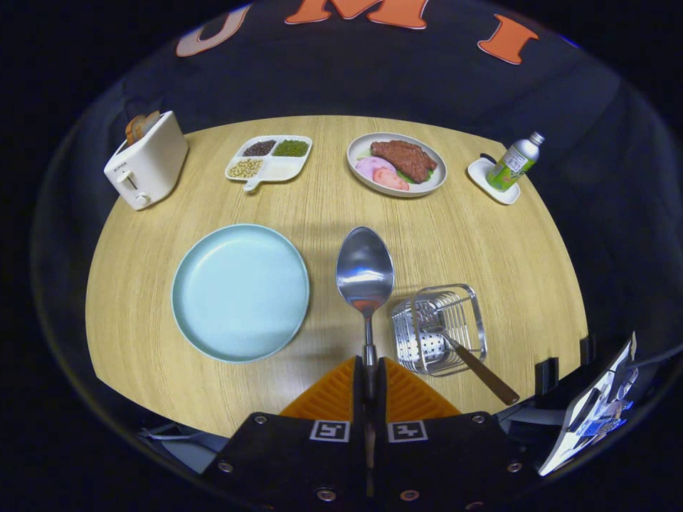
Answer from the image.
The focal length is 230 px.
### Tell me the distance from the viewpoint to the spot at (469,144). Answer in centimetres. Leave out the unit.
53.2

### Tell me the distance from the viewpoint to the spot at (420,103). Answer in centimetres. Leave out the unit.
53.0

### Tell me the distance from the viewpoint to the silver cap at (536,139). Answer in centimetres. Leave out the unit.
28.3

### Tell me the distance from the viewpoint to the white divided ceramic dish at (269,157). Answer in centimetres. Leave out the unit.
42.1

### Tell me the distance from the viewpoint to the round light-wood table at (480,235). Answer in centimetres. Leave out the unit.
37.6

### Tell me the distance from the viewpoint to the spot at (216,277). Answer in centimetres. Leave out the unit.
30.8

